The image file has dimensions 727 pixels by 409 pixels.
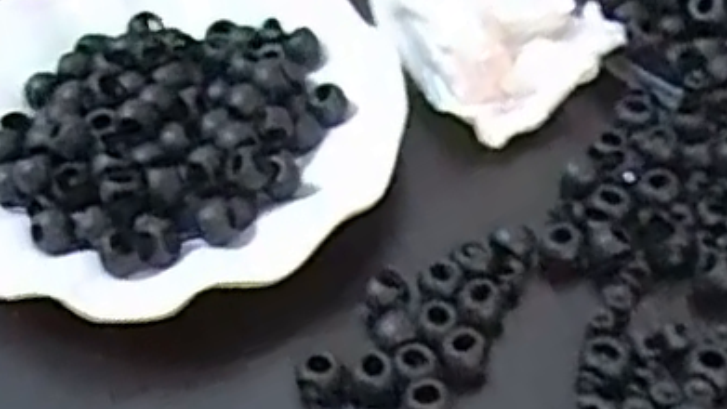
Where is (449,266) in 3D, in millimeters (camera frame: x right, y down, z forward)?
(28, 20, 375)

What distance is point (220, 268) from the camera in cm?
37.9

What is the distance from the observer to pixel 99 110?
0.404 metres

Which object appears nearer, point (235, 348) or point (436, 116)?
point (235, 348)

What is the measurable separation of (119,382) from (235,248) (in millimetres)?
58

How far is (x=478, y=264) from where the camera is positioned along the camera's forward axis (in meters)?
0.376

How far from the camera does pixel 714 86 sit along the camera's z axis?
0.418 meters

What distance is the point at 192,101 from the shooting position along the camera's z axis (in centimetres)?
40.8

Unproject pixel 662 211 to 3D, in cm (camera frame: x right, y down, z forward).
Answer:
(10.1, 0.2, 39.2)

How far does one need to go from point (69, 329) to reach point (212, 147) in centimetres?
7.9

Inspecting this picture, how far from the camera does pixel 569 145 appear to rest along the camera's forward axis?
1.369 feet

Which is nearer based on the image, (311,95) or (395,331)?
(395,331)

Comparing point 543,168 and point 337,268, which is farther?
point 543,168

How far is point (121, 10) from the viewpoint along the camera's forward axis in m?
0.443

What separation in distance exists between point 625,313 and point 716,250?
37 mm

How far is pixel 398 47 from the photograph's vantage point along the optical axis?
1.385ft

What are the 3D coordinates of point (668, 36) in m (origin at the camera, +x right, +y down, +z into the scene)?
(0.113, -0.063, 0.430)

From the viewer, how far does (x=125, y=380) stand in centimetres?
36.7

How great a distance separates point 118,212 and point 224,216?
0.035 metres

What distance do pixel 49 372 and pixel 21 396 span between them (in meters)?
0.015
